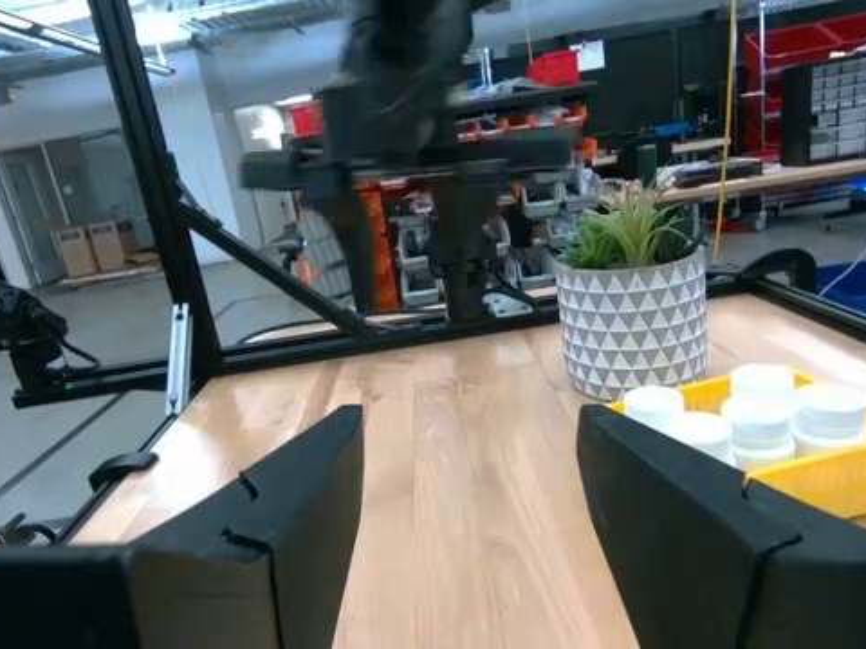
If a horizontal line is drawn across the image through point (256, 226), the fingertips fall below it.
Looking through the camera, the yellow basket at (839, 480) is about 319 millimeters away.
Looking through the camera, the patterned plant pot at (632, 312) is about 498 millimeters away.
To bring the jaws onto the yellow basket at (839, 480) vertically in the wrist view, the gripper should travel 136 millimeters down.
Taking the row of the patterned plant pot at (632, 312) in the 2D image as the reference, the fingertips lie below it.
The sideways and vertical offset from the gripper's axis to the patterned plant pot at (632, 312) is 174 millimeters to the right and 108 millimeters down.
